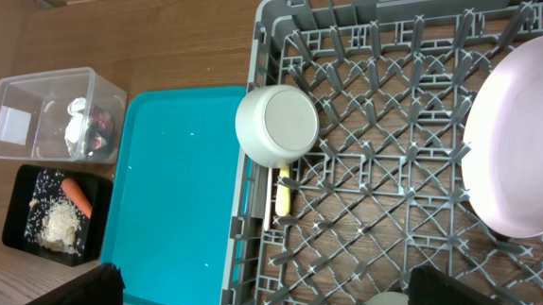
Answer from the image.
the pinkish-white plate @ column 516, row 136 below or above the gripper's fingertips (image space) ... Above.
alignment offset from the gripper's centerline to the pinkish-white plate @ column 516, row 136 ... Right by 25.3 cm, down by 2.7 cm.
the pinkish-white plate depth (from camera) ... 30.6 cm.
